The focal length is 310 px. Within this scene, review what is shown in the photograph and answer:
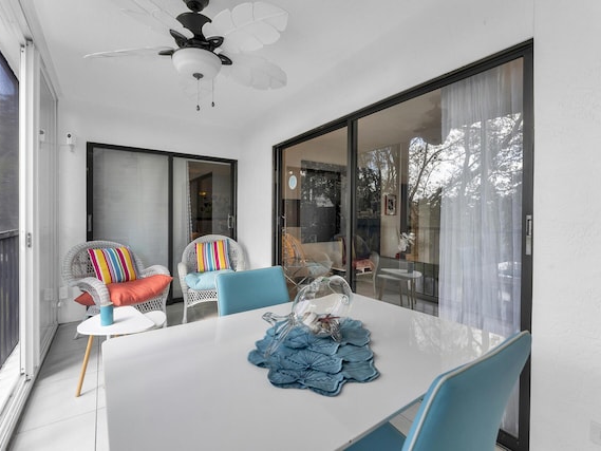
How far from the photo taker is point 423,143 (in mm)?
2158

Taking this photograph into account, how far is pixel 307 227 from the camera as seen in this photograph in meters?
3.43

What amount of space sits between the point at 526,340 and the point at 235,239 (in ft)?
13.7

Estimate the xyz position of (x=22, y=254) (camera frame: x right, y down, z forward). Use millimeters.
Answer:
(-1897, 195, 2021)

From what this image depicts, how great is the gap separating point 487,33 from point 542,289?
138cm

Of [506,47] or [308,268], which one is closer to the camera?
[506,47]

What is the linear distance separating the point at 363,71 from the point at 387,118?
0.45 meters

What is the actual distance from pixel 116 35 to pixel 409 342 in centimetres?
273

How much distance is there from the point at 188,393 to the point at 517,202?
1.77m

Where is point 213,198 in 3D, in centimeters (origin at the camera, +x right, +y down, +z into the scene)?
(-128, -40, 448)

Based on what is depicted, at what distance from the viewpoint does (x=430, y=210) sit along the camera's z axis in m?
2.11

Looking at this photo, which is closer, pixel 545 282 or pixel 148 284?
pixel 545 282

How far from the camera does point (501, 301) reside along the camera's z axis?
1.75m

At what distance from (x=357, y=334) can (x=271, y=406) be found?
0.57m

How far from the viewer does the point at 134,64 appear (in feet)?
8.71

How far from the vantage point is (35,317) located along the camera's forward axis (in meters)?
2.09

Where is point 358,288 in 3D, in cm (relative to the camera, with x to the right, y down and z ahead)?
(51, 56, 275)

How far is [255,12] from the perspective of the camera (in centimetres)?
141

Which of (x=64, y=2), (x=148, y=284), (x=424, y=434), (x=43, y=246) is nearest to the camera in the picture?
(x=424, y=434)

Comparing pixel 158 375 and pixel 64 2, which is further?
pixel 64 2

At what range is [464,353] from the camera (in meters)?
1.14

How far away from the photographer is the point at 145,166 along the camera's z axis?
3.95 metres

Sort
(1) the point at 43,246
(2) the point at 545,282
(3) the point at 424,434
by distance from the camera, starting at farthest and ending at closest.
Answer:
1. (1) the point at 43,246
2. (2) the point at 545,282
3. (3) the point at 424,434
